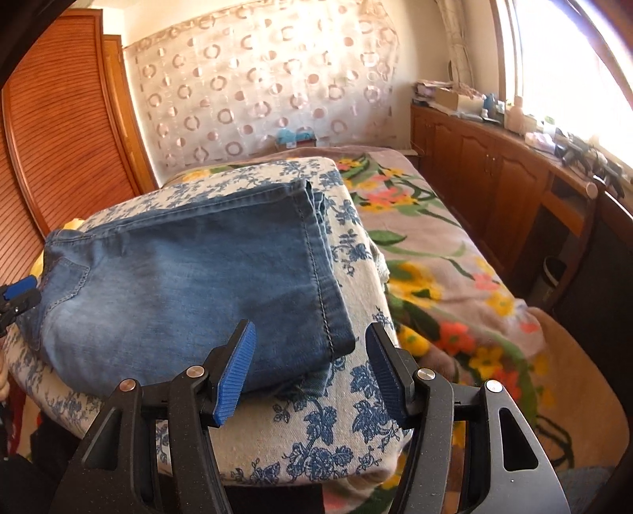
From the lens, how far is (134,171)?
1131 millimetres

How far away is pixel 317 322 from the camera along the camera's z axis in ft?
0.485

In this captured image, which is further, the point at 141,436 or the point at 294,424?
the point at 294,424

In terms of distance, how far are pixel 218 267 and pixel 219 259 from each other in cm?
1.1

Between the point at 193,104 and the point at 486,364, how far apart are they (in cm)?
240.3

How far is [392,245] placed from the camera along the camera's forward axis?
2.078ft

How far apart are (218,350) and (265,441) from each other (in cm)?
7.2

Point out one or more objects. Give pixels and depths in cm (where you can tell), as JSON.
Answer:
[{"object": "dark bin", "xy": [554, 276]}, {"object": "slatted wooden wardrobe", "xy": [67, 130]}, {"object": "flowered bedspread", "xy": [435, 269], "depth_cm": 53.5}]

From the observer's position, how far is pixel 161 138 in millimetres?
1756

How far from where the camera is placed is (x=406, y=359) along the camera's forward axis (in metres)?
0.082

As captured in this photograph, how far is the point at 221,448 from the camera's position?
0.348 ft

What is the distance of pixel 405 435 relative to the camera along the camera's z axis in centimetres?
10.3

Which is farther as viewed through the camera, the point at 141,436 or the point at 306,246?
the point at 306,246

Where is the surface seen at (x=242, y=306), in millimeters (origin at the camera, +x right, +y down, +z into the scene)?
(-51, 33, 178)

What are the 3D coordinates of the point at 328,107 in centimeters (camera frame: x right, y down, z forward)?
(15.8, -127.4, 172.0)

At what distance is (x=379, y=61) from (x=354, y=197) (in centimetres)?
152.4

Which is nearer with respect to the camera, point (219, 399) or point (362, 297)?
point (219, 399)

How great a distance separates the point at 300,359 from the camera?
129mm
